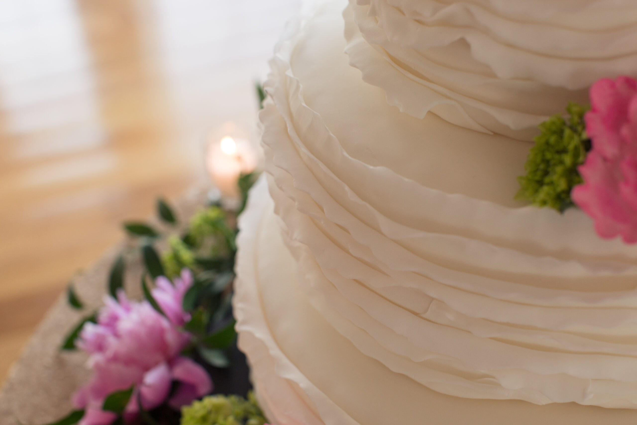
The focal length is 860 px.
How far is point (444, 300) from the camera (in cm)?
42.2
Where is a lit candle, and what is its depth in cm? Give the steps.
Position in the image: (230, 165)
Edge pixels: (225, 206), (232, 138)
Span in the image = sqrt((232 - 225)^2 + (206 - 138)^2) = 68 px
Actual span ≈ 6.8 cm
Depth = focal length * actual span / span in the image = 860 * 6.8 / 68 = 86.0 cm
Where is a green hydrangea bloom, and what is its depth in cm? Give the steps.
Position in the image: (555, 160)
Edge pixels: (539, 205), (577, 104)
Span in the image = sqrt((577 - 539)^2 + (205 - 104)^2) = 108 px
Actual span ≈ 4.9 cm
Depth = focal length * actual span / span in the image = 860 * 4.9 / 108 = 39.0 cm
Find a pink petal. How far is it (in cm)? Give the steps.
Position in the image: (155, 386)
Edge pixels: (146, 409), (165, 363)
Span in the image = sqrt((165 - 146)^2 + (409 - 363)^2) = 50 px
Actual span ≈ 3.5 cm
Depth = focal length * actual span / span in the image = 860 * 3.5 / 50 = 60.2 cm
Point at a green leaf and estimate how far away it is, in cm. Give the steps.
Position in the image: (116, 276)
Edge pixels: (113, 297), (121, 254)
Span in the image = sqrt((121 - 113)^2 + (297 - 254)^2) = 44 px
Actual span ≈ 3.7 cm
Depth = focal length * actual span / span in the image = 860 * 3.7 / 44 = 72.3 cm
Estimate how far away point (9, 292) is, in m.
0.940
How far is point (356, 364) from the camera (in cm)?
48.4
